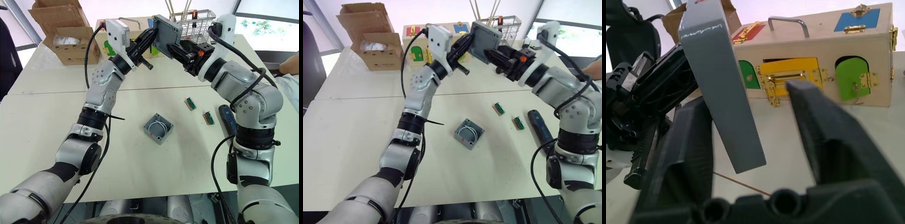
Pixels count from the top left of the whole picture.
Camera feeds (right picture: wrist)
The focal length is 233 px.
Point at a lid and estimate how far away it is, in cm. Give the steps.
Pixel: (720, 112)
Opposite edges: (699, 86), (741, 75)
Span in pixels = √((741 − 699)² + (86 − 75)²) = 43 px
Physical span ≈ 1.6 cm
Distance = focal length × physical span / span in pixels = 233 × 1.6 / 43 = 8.7 cm
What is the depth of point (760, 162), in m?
0.107
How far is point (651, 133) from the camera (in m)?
0.146
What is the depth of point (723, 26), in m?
0.078
